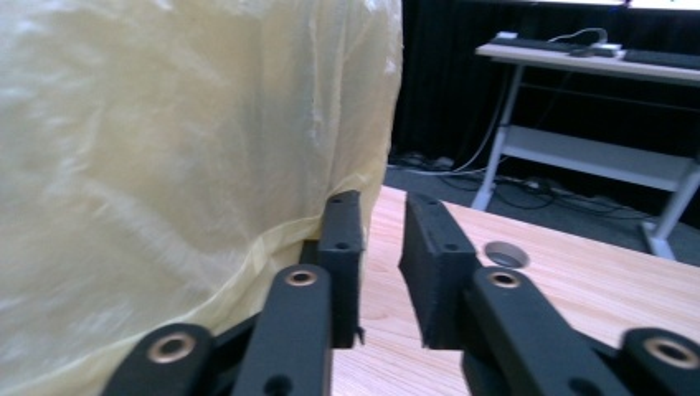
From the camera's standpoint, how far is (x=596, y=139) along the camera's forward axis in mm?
1608

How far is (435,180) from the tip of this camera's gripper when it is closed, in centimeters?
191.1

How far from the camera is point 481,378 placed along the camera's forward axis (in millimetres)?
68

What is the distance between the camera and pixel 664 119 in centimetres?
144.9

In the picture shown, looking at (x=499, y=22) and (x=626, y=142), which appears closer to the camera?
(x=626, y=142)

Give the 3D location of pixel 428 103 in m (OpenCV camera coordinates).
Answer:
(0.448, -0.538, 2.029)

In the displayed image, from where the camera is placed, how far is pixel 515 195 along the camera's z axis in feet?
6.094

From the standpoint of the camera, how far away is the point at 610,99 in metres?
1.518

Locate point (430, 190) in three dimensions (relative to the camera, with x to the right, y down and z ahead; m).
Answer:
(0.420, -0.039, 1.865)

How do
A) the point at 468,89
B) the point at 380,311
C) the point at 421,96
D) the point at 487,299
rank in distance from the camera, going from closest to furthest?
the point at 487,299 < the point at 380,311 < the point at 468,89 < the point at 421,96

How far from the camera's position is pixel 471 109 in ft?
6.240

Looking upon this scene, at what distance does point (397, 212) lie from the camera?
0.480 m

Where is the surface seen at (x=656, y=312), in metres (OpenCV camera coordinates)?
(0.295, 0.110, 0.342)

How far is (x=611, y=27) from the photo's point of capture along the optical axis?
4.656 ft

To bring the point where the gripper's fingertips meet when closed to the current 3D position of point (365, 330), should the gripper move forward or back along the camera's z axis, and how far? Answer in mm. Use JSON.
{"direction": "forward", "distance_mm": 196}

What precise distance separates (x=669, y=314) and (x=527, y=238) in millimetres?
146

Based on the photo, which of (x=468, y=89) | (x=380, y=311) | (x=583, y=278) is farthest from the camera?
(x=468, y=89)

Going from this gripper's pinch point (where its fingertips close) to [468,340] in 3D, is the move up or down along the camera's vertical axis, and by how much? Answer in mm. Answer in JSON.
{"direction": "down", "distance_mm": 24}

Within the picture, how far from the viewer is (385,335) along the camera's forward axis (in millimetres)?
305

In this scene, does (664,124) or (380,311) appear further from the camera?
(664,124)

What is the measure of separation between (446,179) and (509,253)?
64.09 inches

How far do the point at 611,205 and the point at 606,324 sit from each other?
1.812 m

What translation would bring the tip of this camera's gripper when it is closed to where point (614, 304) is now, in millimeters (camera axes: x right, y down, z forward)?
(252, 98, 237)

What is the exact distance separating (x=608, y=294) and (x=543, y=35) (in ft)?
4.982

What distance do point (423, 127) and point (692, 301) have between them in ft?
5.981

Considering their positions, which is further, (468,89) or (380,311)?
(468,89)

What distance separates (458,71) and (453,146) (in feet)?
1.330
